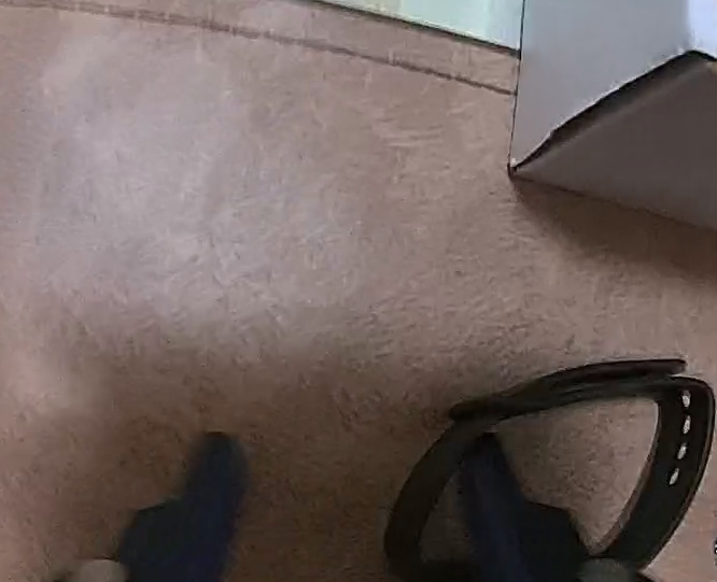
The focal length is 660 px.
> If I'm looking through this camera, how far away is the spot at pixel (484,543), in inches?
I'd estimate 3.8 in.
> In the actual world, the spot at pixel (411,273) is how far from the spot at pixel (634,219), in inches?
Looks like 2.2 in.
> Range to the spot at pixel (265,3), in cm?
Approximately 13.1 cm.
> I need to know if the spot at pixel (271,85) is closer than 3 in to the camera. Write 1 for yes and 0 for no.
0
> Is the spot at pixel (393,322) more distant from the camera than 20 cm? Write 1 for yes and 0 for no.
0
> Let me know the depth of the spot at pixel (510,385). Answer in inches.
The camera is 5.3 in from the spot at pixel (510,385).
